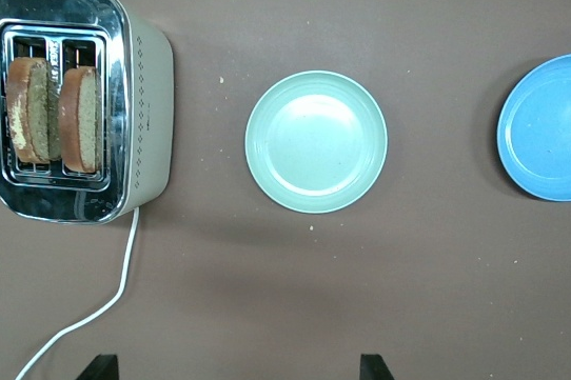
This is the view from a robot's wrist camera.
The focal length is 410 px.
Query: Would the NumPy slice img[:, :img.shape[1] // 2] include the toaster?
Result: yes
Query: Were the toaster dragged directly away from the gripper, would it drift left or right in this view?
Result: left
